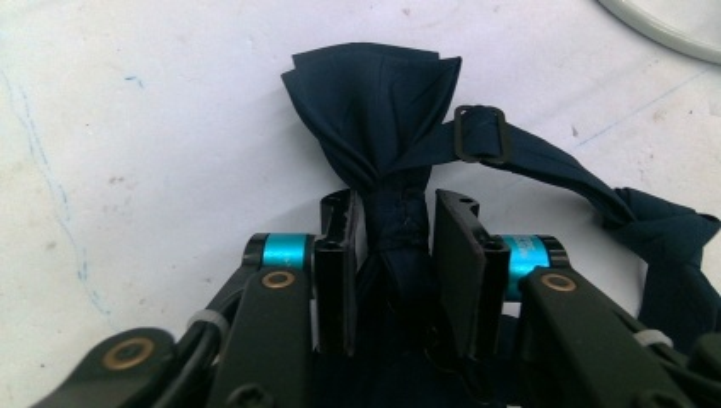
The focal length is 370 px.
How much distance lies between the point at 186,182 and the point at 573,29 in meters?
0.143

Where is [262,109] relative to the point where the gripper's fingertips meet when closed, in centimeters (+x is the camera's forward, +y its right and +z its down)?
(0.9, -4.2, -3.9)

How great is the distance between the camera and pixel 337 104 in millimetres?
98

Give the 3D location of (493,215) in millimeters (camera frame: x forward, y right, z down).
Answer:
(115, 41, 3)

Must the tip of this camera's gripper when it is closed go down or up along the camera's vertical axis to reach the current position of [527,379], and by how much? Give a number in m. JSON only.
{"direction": "down", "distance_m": 0.025}

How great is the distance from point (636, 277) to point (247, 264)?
0.363ft

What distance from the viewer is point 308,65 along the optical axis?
0.100 m

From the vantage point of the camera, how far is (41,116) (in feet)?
0.398

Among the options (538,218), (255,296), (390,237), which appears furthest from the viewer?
(538,218)

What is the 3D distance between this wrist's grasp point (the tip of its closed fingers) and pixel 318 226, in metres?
0.022

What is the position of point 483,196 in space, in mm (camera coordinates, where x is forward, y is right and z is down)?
(116, 39, -2)

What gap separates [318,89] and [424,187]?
38mm

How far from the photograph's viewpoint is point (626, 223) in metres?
0.098

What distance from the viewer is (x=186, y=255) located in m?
0.111

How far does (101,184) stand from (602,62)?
6.79 inches

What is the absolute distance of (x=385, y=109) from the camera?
0.097m

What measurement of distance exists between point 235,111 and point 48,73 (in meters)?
0.066

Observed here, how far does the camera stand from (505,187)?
117 millimetres

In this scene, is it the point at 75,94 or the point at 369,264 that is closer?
the point at 369,264

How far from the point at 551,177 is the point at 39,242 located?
146 mm

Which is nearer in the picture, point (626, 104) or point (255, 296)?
point (255, 296)

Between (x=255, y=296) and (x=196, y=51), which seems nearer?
(x=255, y=296)

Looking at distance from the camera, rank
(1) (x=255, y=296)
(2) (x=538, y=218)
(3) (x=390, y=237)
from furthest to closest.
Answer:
(2) (x=538, y=218) > (3) (x=390, y=237) > (1) (x=255, y=296)

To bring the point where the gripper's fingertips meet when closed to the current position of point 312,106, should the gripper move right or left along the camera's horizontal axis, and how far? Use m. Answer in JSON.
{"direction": "left", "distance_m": 0.022}

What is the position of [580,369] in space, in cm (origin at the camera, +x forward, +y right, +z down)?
(5.0, 3.0, 2.3)

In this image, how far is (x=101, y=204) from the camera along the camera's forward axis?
115mm

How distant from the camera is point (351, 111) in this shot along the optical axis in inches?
3.86
